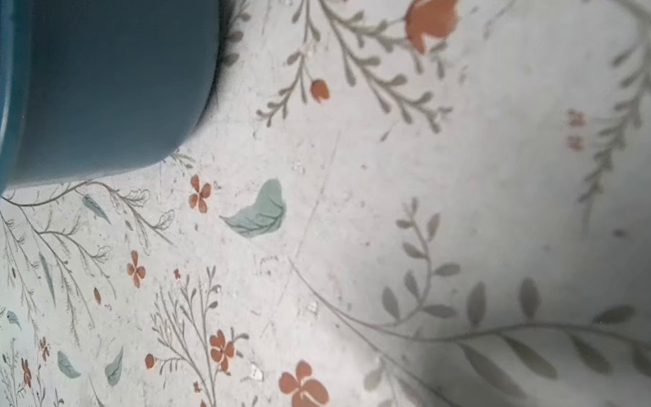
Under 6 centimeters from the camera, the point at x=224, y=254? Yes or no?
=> No
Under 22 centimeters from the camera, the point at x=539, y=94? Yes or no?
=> Yes
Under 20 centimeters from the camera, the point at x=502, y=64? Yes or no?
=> Yes
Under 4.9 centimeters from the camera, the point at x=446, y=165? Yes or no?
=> No
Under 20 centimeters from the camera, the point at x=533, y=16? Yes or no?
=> Yes
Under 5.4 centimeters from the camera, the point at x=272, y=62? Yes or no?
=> No
